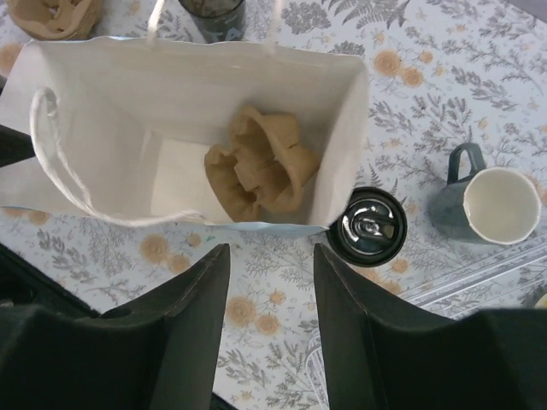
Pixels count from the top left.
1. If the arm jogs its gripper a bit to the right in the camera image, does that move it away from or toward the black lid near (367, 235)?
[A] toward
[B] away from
[A]
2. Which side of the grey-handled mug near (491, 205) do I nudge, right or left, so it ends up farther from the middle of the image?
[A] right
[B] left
[B]
